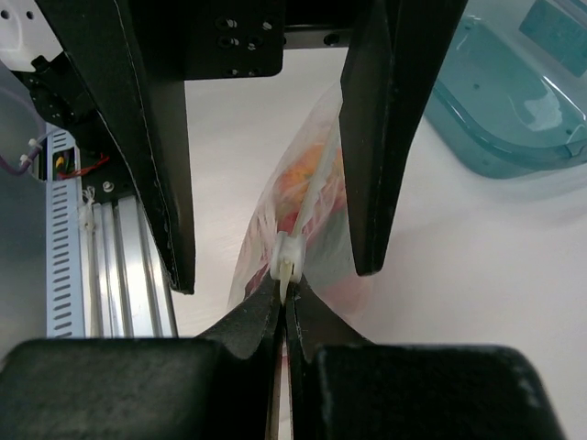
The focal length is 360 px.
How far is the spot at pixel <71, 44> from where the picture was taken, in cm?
7.7
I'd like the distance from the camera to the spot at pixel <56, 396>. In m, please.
0.031
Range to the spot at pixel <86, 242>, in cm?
42.0
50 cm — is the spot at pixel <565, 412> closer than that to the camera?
Yes.
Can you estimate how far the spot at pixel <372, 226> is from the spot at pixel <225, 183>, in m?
0.367
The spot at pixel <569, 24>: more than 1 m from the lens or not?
No.
